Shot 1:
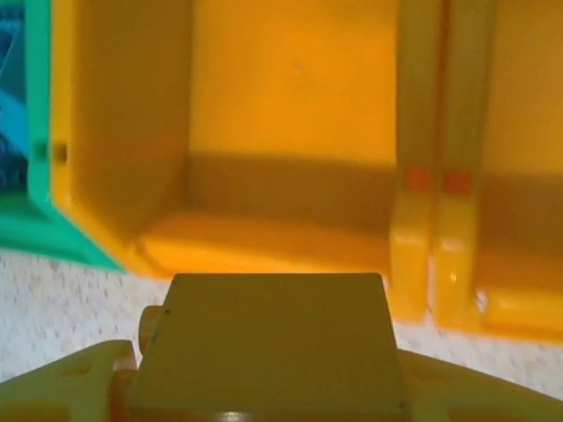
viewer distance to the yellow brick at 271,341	0.082 m
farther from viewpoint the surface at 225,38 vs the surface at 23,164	the surface at 23,164
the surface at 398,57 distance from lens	0.132 m
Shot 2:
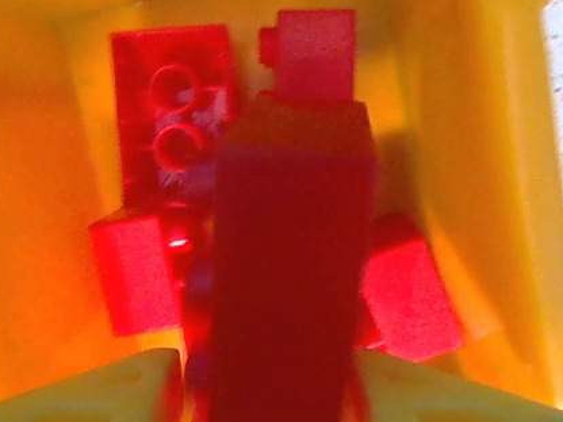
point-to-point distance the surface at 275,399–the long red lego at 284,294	0.018 m
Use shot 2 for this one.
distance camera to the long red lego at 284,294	0.070 m
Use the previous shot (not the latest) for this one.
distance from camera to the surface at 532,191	0.195 m
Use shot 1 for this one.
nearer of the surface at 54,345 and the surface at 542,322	the surface at 542,322
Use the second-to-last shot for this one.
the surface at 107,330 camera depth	0.276 m
